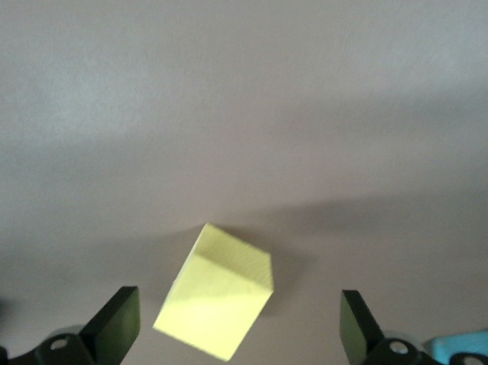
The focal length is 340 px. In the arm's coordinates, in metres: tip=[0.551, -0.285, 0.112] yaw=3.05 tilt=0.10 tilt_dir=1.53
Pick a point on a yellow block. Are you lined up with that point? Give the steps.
Yellow block: at (221, 289)
Going straight down, the gripper lands at: (248, 228)
Offset right in the image ≈ -0.017 m
Offset up in the image ≈ -0.024 m
Image right, in the arm's axes = (cos(yaw), sin(yaw)) = (cos(3.05), sin(3.05)) = (-0.996, 0.091)
Image up, in the arm's axes = (-sin(yaw), cos(yaw)) = (-0.091, -0.996)
Move = offset right × image right + offset up × image up = -0.017 × (-0.996, 0.091) + (-0.024) × (-0.091, -0.996) = (0.019, 0.022) m
Target = tip + move = (0.551, -0.285) + (0.019, 0.022) = (0.570, -0.263) m
Distance to move = √(0.019² + 0.022²) = 0.029 m
Lined up (within 0.02 m)? 0.029 ≥ 0.02, so no
